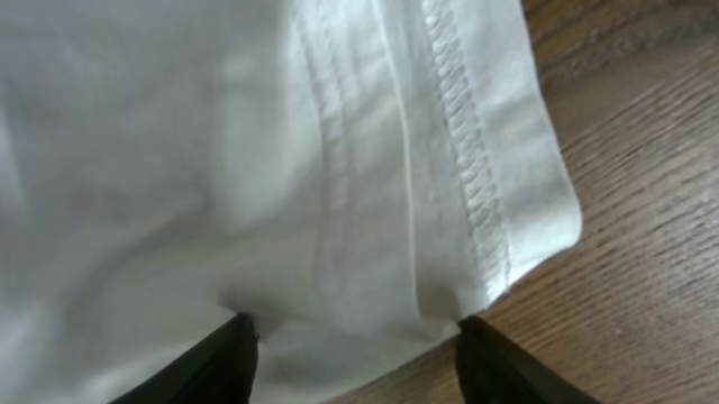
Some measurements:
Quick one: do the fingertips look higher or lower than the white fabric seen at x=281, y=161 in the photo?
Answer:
Lower.
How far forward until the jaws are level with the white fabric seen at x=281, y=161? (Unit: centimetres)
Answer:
Roughly 1.0cm.
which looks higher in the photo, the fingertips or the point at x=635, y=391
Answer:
The fingertips.
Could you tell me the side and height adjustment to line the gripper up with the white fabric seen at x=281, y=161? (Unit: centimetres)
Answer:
Left by 1.8cm; up by 4.4cm.
